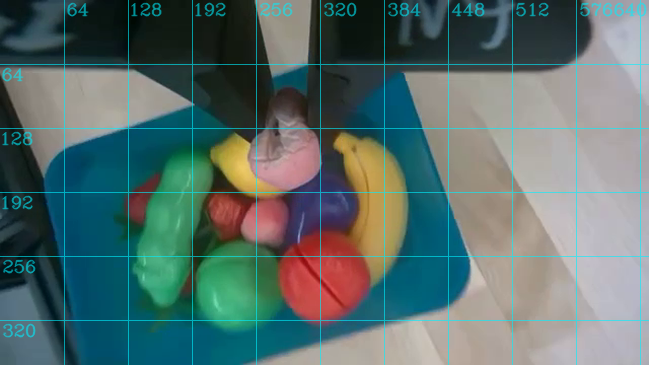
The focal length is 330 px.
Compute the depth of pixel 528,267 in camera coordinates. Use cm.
20.4 cm.
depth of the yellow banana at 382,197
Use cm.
18.1 cm.
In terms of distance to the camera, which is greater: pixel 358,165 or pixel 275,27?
Pixel 275,27.
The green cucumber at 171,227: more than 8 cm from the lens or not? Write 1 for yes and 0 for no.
1
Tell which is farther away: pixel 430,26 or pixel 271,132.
Pixel 271,132.
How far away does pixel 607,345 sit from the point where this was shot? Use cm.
19.9 cm.
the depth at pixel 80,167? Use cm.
17.1 cm.
